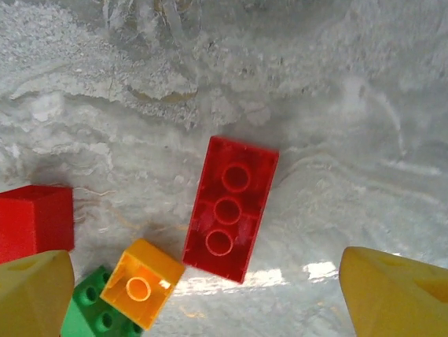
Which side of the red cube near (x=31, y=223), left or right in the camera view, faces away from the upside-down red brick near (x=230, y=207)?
left
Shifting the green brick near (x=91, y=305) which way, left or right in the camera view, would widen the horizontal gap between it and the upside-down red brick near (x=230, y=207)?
left
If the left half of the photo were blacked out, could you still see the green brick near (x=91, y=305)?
no
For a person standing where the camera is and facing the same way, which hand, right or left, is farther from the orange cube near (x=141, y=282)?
right
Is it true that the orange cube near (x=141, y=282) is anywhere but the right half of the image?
yes
